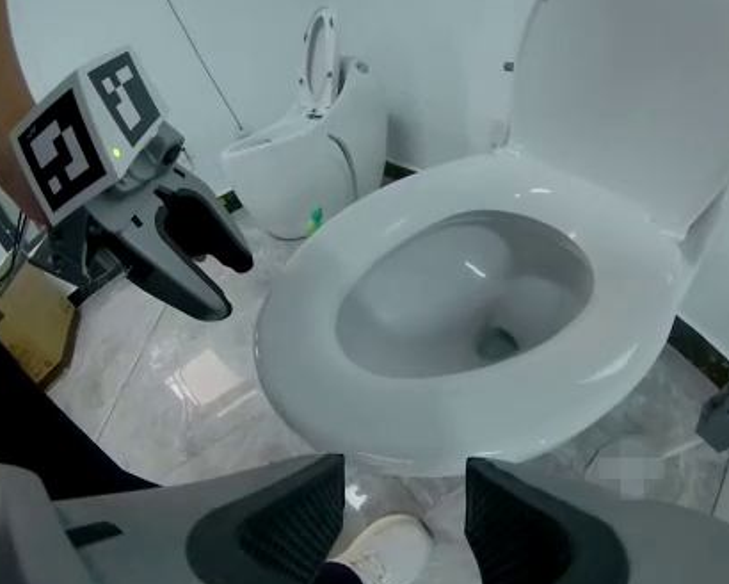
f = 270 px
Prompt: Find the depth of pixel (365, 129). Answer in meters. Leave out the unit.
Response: 0.941

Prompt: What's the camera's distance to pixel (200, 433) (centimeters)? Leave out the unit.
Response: 61.3

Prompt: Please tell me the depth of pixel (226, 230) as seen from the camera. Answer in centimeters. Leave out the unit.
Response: 23.5

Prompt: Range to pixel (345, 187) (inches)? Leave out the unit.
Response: 39.8

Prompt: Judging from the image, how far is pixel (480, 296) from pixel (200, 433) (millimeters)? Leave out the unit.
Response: 760

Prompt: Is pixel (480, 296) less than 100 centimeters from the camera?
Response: Yes

